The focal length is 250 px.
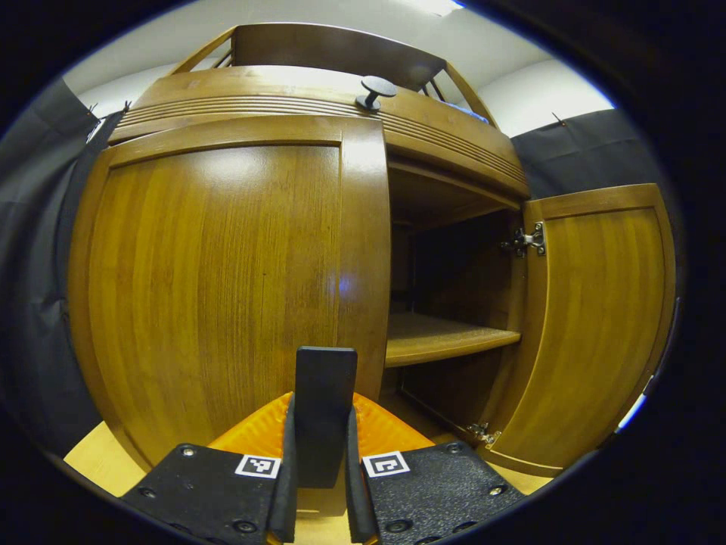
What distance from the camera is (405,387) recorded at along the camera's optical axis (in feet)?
1.79

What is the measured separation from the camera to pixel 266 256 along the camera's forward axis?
0.13m

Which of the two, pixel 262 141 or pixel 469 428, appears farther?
pixel 469 428

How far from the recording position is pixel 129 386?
0.10 meters

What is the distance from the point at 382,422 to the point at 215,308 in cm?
11.9

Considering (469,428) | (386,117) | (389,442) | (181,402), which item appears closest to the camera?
(389,442)

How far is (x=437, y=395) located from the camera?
1.446 ft

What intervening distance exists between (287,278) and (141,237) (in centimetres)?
10.6

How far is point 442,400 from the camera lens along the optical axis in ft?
1.38

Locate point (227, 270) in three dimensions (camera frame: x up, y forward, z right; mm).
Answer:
(1, 126, -79)

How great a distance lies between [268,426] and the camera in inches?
3.45

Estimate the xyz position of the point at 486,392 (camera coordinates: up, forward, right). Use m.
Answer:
(-0.222, 0.325, 0.221)

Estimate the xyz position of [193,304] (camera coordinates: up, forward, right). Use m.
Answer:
(-0.022, 0.118, -0.101)

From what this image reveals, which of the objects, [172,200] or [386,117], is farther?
[386,117]

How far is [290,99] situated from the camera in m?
0.15

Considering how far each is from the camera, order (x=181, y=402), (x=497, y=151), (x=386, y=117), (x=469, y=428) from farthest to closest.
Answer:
(x=469, y=428) → (x=497, y=151) → (x=386, y=117) → (x=181, y=402)

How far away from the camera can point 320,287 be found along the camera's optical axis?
0.461 ft

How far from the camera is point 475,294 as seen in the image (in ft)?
1.30

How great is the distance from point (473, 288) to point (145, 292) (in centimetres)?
44.6

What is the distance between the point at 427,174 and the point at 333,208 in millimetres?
119

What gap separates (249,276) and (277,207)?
5.1 centimetres

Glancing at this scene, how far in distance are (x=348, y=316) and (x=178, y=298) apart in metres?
0.11

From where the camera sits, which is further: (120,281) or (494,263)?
(494,263)
